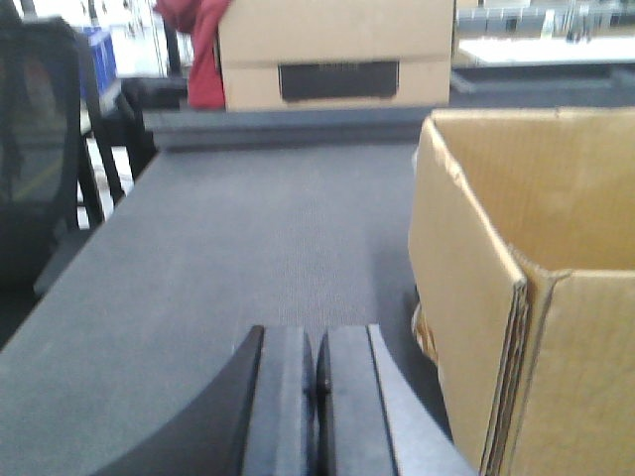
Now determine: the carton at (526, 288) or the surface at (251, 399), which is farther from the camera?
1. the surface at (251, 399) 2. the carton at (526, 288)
2. the carton at (526, 288)

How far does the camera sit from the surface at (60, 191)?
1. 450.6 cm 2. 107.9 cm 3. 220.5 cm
2. 107.9 cm

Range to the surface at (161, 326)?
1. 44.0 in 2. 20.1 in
2. 20.1 in

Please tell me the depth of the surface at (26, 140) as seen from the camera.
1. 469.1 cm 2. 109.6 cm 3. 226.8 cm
2. 109.6 cm

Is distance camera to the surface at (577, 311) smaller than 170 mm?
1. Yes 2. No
2. No

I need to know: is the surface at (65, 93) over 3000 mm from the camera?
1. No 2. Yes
1. No

